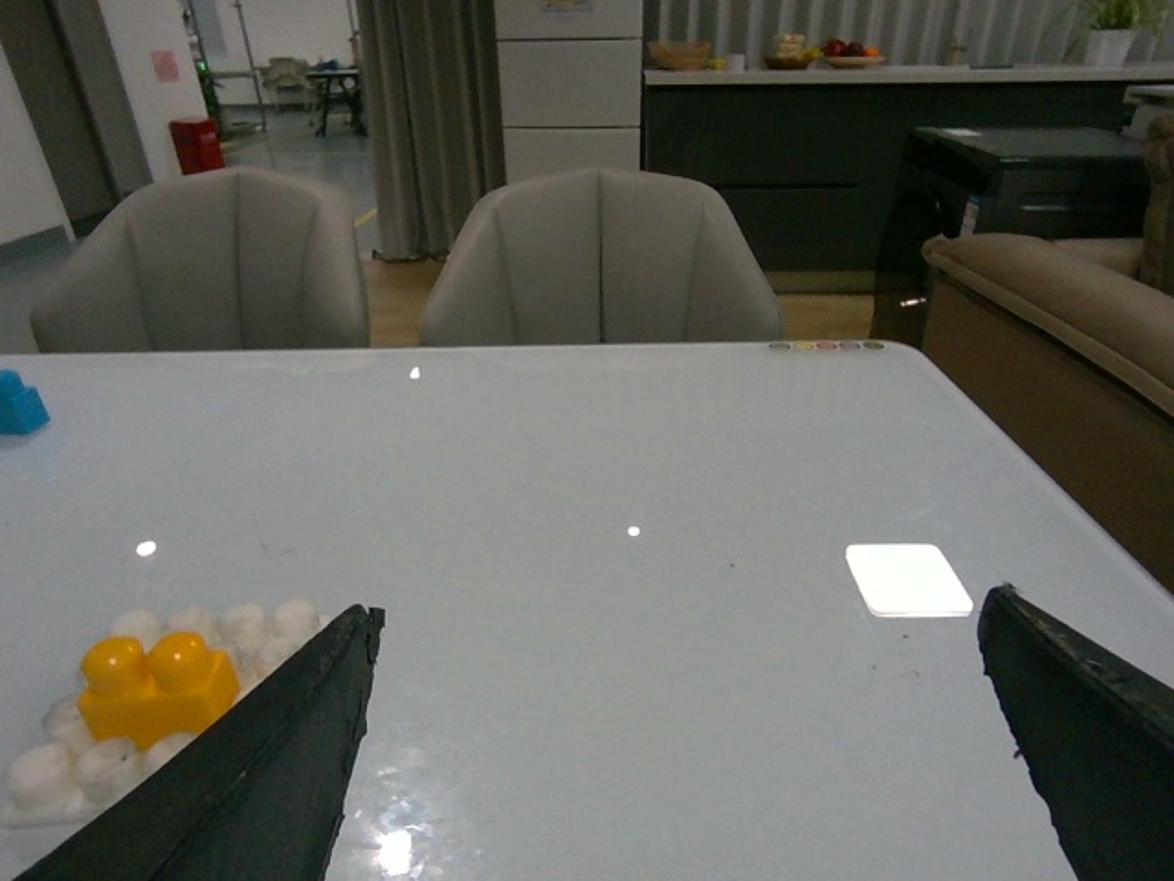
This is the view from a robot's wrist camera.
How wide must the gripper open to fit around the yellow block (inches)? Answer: 1.9
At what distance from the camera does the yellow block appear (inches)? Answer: 14.4
